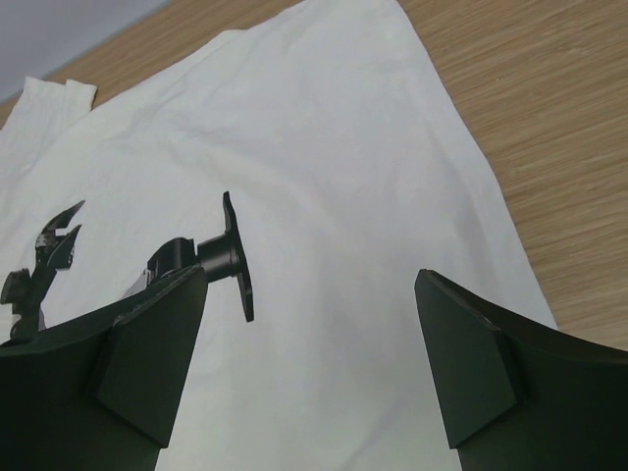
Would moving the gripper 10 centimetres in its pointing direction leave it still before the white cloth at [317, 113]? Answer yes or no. yes
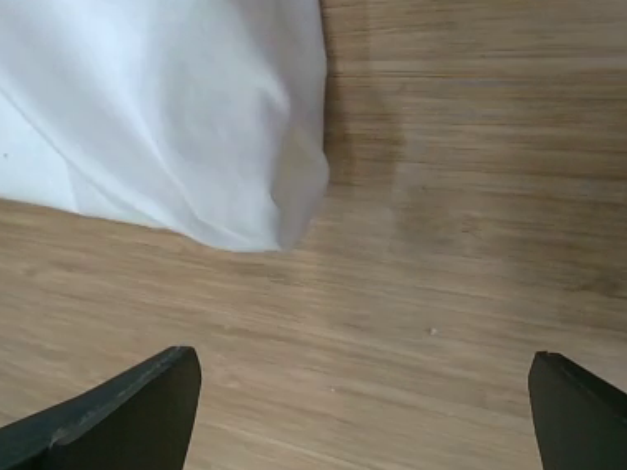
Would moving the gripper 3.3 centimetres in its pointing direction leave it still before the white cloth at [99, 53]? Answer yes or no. yes
